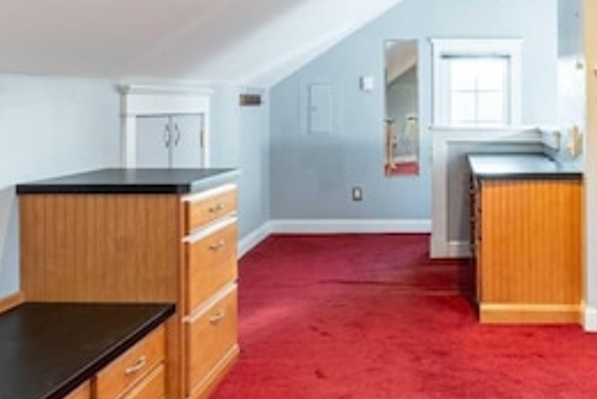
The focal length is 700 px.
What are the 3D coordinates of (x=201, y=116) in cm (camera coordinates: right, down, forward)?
(-64, -60, 519)

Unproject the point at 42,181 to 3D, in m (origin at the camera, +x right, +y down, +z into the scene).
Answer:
(-1.03, -0.10, 3.29)

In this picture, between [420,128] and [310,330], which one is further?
[420,128]

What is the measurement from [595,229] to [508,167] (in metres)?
0.78

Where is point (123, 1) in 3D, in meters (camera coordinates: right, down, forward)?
(-0.66, -0.79, 2.91)

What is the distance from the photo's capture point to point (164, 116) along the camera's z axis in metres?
4.58

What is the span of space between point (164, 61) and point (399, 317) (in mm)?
1995

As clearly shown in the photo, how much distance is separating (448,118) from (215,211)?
4.14 m

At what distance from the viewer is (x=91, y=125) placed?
3.77 metres

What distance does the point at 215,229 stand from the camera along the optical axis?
323 cm

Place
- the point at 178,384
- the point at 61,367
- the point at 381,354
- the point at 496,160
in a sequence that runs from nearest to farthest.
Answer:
the point at 61,367 → the point at 178,384 → the point at 381,354 → the point at 496,160

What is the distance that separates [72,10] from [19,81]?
0.59m

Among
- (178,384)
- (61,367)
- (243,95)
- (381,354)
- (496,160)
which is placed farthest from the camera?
(243,95)

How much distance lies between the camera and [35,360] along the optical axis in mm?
2439

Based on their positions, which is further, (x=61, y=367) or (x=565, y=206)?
(x=565, y=206)

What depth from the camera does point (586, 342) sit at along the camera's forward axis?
3.52 m

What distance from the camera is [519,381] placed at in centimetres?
311

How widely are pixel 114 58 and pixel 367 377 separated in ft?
6.28

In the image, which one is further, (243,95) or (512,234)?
(243,95)

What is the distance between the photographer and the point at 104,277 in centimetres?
305

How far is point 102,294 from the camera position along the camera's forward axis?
3053 mm

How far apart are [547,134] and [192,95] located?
8.55 ft

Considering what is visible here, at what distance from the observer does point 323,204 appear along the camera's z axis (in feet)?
23.5
